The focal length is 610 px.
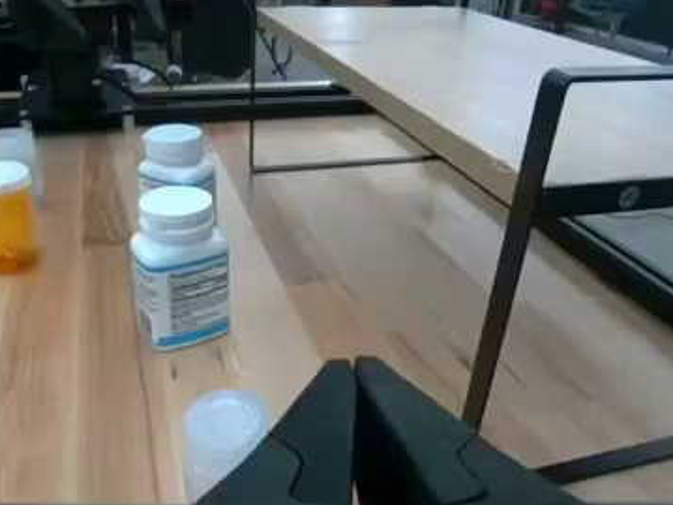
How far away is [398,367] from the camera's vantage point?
1.123 feet

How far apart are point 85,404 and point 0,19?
33.3cm

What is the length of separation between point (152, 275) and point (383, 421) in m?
0.255

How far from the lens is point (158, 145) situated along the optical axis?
40.4 cm

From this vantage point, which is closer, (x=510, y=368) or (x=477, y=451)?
(x=477, y=451)

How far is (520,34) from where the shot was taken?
445 mm

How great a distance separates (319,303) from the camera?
1.287 ft

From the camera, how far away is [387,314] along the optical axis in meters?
0.388

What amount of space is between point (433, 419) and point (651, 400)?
30.5 cm

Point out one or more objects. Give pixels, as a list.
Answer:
- clear bottle (222, 432)

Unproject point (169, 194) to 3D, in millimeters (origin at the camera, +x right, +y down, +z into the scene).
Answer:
(-90, -31, 325)

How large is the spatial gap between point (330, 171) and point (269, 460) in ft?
1.776

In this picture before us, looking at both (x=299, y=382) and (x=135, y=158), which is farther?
(x=135, y=158)

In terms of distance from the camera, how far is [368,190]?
1.846 ft

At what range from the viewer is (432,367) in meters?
0.345

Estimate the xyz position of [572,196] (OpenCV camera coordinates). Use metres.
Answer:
(0.075, -0.018, 0.200)

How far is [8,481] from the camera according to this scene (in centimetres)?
24.9
